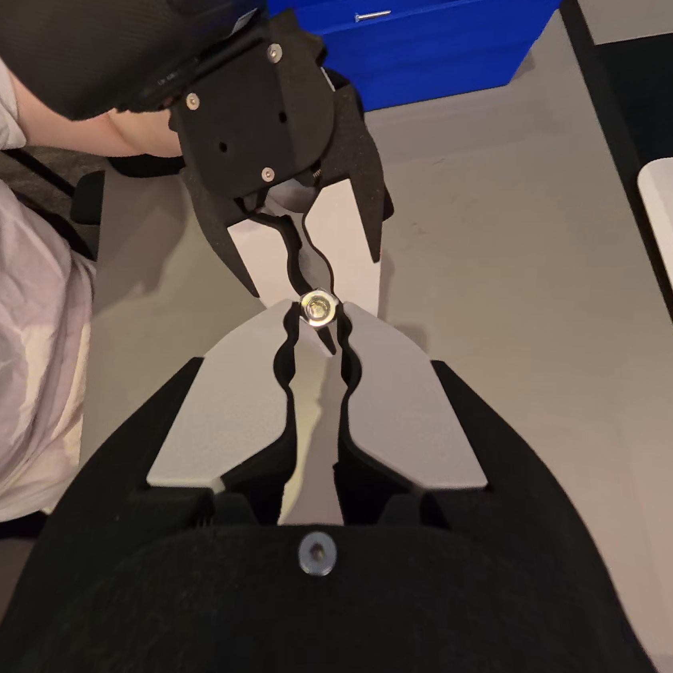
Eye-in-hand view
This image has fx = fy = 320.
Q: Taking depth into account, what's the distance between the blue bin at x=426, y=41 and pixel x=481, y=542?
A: around 406mm
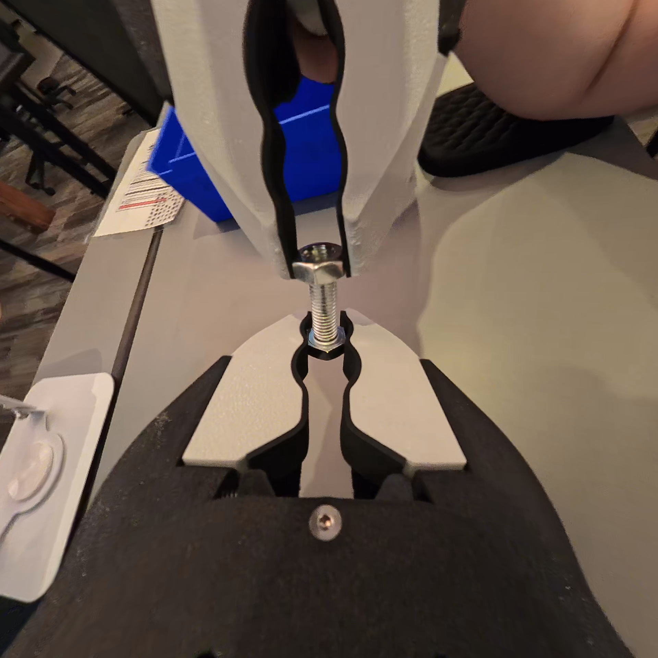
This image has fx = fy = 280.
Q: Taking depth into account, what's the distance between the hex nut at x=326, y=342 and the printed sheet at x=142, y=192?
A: around 584mm
